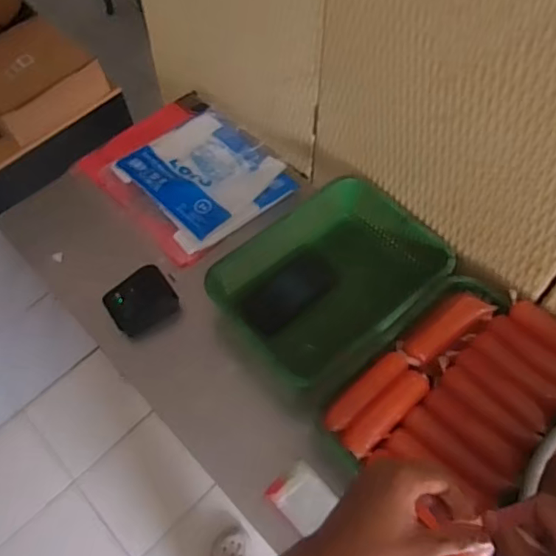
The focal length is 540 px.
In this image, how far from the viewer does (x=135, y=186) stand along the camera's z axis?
1.059 m

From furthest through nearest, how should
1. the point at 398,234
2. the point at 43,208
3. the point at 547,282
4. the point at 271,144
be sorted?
the point at 271,144 > the point at 43,208 > the point at 398,234 > the point at 547,282

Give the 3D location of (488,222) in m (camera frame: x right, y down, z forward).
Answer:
(0.312, -0.083, 0.805)

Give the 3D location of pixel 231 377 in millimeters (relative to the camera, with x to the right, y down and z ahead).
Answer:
(-76, 163, 884)

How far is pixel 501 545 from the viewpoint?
40.8cm

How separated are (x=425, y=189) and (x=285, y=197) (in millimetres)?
266

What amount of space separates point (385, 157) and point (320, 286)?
9.68 inches

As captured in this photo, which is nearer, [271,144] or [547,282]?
[547,282]

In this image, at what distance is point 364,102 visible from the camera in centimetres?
88.8

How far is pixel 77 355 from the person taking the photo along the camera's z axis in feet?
5.818

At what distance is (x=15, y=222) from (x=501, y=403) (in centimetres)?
91.9

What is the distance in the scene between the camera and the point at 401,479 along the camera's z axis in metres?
0.419

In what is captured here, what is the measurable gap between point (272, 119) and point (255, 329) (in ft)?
1.587

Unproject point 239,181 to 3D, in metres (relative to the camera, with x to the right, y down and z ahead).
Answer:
(-0.075, -0.188, 1.051)

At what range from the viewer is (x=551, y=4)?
0.552m

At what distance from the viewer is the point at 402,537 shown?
403 mm

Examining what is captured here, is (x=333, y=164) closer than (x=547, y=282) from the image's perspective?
No

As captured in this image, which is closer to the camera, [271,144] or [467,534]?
[467,534]

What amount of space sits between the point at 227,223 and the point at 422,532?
2.313 feet

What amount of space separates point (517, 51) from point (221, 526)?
132.1 cm

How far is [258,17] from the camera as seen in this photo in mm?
984

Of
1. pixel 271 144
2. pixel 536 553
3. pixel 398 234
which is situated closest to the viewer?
pixel 536 553

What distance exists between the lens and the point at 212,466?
84.4 cm
